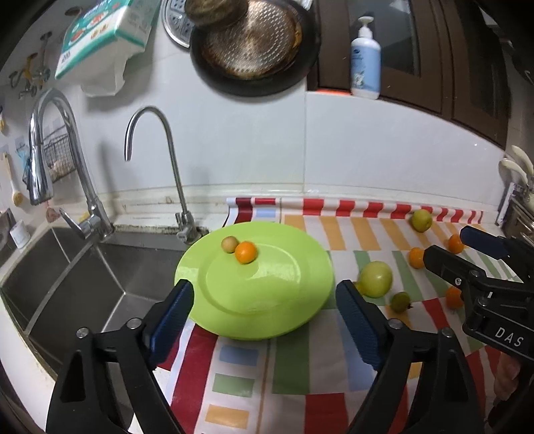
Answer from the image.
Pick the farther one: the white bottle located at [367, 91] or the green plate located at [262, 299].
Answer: The white bottle
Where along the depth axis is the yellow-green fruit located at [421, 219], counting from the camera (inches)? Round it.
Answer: 13 inches
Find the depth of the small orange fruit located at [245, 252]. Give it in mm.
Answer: 293 millimetres
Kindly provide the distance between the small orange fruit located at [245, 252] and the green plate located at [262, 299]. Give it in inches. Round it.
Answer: 3 inches
